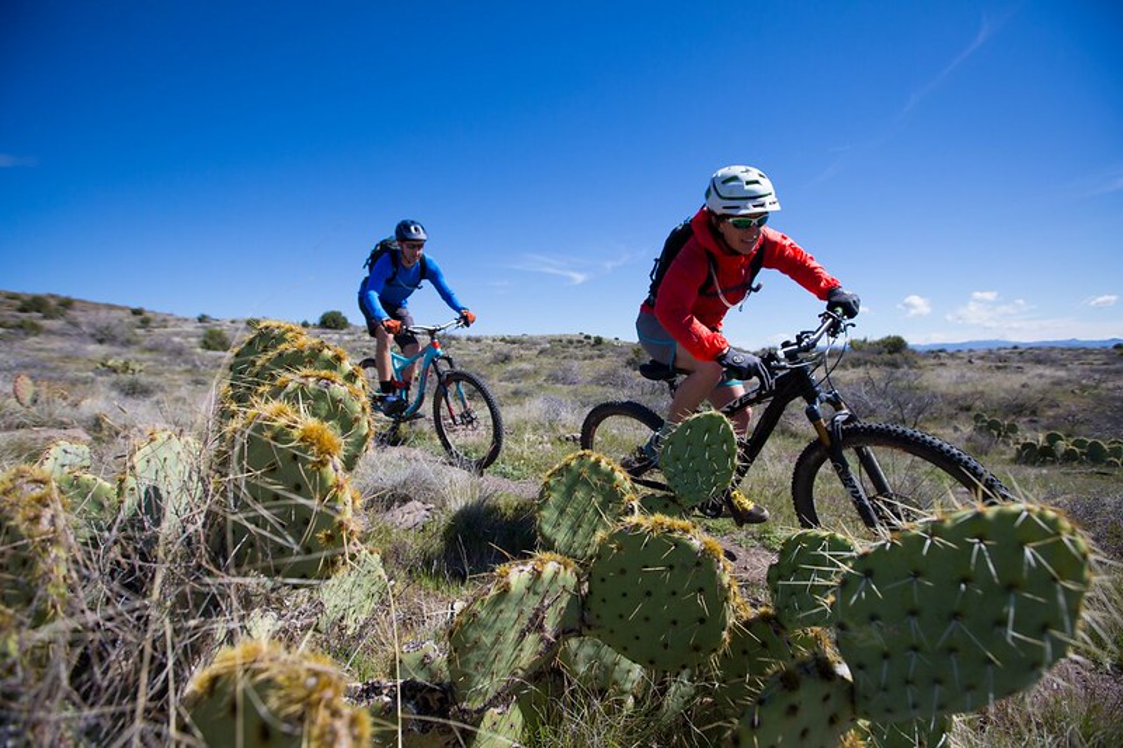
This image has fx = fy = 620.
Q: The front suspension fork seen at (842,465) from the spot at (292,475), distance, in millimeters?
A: 1681 millimeters.
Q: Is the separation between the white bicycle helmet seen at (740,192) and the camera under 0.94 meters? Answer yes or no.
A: No.
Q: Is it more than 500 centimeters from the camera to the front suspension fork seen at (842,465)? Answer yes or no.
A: No.
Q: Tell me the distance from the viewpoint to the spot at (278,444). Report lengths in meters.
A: 1.049 meters.
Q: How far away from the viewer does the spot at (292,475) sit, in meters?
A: 1.063 meters.
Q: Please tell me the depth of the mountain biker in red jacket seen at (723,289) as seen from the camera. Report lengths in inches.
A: 95.0 inches.
